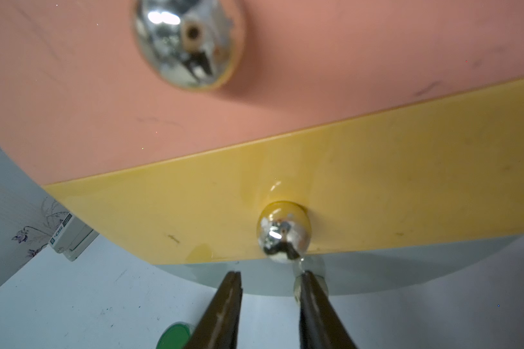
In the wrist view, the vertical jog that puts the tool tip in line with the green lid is 10.7 centimeters down.
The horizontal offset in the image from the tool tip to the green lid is 7.1 centimeters left.
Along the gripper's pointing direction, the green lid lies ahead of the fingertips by 3.2 centimeters.
